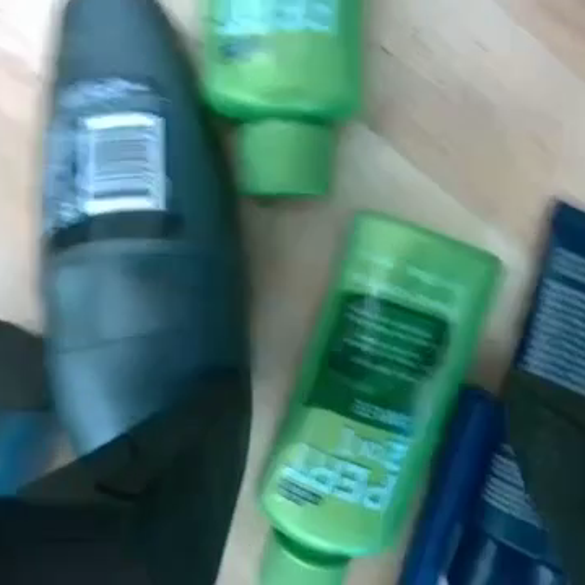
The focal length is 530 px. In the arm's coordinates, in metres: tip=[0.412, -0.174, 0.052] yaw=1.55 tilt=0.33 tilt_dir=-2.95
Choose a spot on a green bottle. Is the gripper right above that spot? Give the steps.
Green bottle: pixel (369, 392)
Where the gripper would land: (380, 380)
Gap right in the picture ≈ -0.002 m
Gap up in the picture ≈ -0.002 m
Picture right, in the arm's axes = (cos(yaw), sin(yaw)) = (cos(1.55), sin(1.55)) = (0.021, 1.000)
Picture up, in the arm's axes = (-sin(yaw), cos(yaw)) = (-1.000, 0.021)
Move = gap right * picture right + gap up * picture up = -0.002 * (0.021, 1.000) + (-0.002) * (-1.000, 0.021) = (0.002, -0.002) m
New position = tip + move = (0.412, -0.174) + (0.002, -0.002) = (0.414, -0.176) m
Distance to move = sqrt(0.002^2 + (-0.002)^2) = 0.003 m
Lined up (within 0.02 m)? 0.003 < 0.02, so yes
